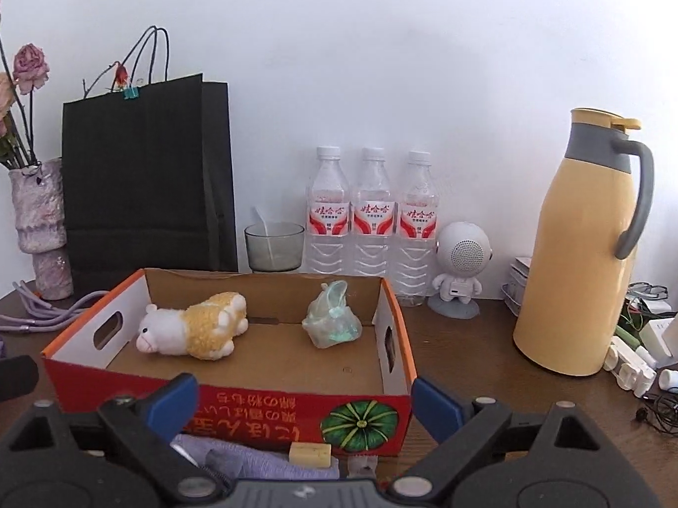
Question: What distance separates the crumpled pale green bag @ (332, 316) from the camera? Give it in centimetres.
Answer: 39.8 cm.

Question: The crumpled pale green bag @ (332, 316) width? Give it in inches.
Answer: 2.3 in.

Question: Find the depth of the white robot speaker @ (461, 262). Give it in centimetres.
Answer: 47.4 cm.

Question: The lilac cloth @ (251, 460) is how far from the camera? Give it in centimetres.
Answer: 22.4 cm.

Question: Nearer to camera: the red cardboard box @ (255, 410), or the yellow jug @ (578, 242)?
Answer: The red cardboard box.

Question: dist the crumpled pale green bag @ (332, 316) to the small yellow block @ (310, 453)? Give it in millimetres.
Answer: 171 mm.

